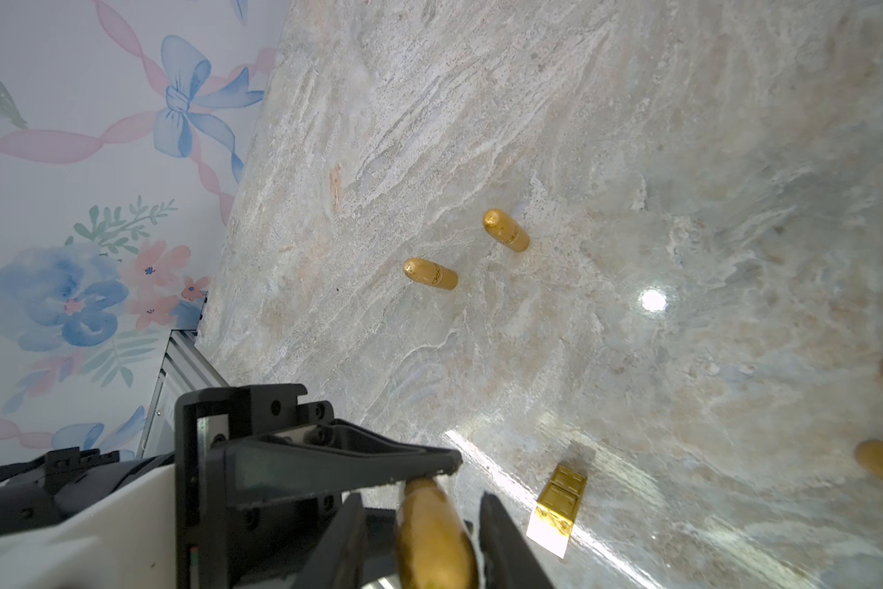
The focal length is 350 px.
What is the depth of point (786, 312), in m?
0.216
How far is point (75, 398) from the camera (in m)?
0.528
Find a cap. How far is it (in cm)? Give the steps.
Location: (436, 551)
Endpoints: (397, 557), (472, 546)
Size in the image = √((472 − 397)² + (557 − 546)²) = 76 px
Real size ≈ 1.9 cm
Distance from the camera = focal length × real size / size in the image = 350 × 1.9 / 76 = 8.8 cm
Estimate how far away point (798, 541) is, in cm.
20.9
